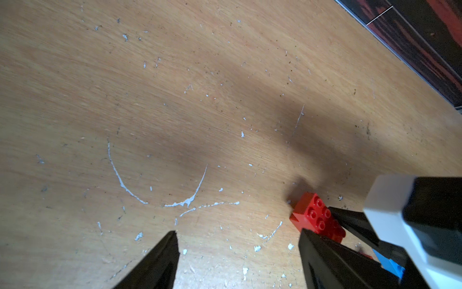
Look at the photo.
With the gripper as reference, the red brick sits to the right.
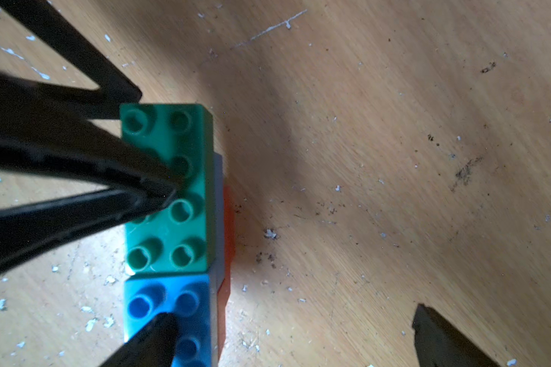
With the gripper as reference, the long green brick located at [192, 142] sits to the left.
